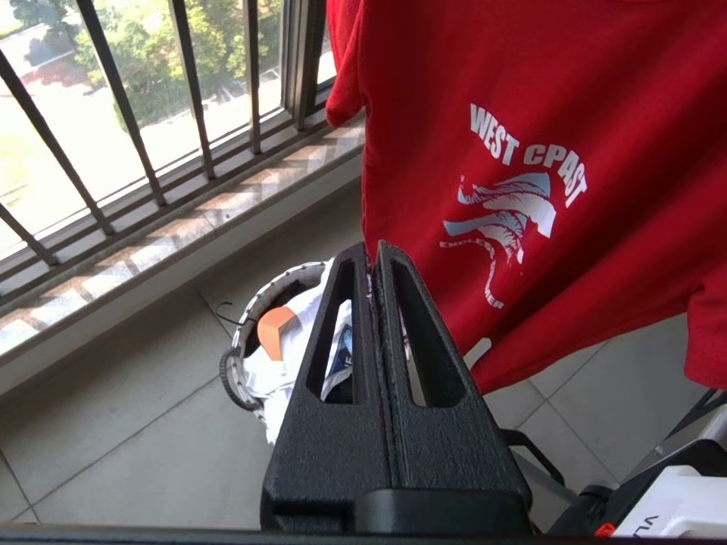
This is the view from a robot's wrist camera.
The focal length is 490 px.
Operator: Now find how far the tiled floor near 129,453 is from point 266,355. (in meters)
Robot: 0.48 m
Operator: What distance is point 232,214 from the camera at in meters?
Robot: 1.25 m
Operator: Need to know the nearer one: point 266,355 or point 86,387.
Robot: Point 266,355
